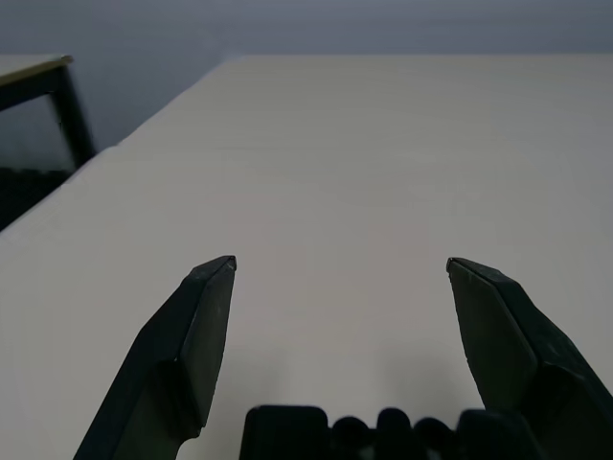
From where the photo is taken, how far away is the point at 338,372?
0.649 ft

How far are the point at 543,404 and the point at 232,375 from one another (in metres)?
0.158

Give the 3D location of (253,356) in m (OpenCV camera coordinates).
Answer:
(-0.027, 0.069, 0.208)

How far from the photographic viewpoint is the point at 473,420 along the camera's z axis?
60mm

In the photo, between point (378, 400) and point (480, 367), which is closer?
point (480, 367)

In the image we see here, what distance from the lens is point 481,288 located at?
0.098m

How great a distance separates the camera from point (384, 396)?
18.5 centimetres

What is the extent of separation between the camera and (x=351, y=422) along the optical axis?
63 millimetres

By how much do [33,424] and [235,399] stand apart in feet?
0.323

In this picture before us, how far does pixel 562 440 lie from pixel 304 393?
135 millimetres

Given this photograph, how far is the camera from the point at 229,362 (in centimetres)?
20.6

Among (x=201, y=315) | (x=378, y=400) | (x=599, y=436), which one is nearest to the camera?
(x=599, y=436)

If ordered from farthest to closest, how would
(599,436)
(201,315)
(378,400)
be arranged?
1. (378,400)
2. (201,315)
3. (599,436)

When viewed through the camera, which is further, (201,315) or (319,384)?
(319,384)

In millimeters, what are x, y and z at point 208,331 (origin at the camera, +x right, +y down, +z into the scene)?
(-23, 24, 91)

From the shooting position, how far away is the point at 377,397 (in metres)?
0.185

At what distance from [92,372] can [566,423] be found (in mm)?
217

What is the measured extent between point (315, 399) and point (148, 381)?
135 millimetres

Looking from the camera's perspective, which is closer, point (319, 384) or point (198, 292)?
point (198, 292)

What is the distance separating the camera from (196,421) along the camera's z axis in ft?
0.268

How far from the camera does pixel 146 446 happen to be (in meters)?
0.065

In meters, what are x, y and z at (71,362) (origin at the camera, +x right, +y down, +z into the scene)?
(-0.130, 0.073, 0.210)

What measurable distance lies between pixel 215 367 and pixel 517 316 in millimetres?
73
